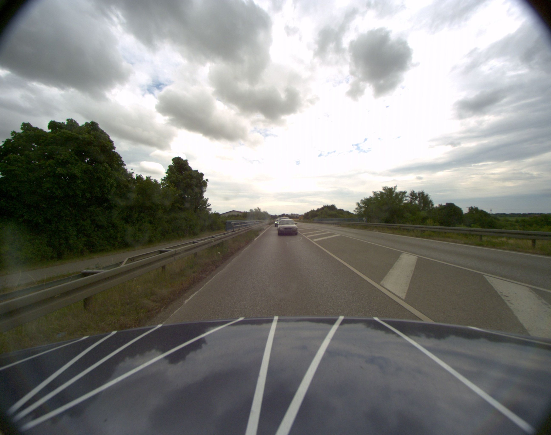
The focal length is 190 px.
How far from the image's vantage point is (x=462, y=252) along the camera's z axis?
8.23 m

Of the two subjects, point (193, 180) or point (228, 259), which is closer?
point (228, 259)

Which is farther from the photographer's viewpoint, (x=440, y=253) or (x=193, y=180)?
(x=193, y=180)

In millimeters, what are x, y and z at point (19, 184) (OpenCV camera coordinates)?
(-11596, -1594, 8709)

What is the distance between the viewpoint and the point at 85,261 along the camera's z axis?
904 centimetres

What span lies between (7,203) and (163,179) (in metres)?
9.30

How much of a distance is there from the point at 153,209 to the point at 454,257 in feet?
56.6

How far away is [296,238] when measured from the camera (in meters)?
14.9

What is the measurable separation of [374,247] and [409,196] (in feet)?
64.3

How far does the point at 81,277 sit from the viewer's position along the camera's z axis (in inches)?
260

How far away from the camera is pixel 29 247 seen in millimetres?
8387

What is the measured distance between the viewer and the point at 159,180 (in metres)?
16.6

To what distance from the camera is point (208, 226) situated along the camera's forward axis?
2026 cm

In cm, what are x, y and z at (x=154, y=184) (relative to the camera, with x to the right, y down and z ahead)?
(-1052, -299, 1671)

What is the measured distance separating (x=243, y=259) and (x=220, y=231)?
14.0 metres

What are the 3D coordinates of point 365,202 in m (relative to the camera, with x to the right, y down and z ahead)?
(11.67, -2.28, 25.53)

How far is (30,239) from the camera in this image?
29.1ft

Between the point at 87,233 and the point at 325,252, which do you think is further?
the point at 87,233

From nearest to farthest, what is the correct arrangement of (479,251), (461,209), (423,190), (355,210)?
(479,251)
(423,190)
(355,210)
(461,209)

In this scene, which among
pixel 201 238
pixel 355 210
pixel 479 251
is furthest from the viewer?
pixel 355 210

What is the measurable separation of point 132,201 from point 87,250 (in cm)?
365

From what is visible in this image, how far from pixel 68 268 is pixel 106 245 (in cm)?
300

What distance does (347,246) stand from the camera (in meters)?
10.4
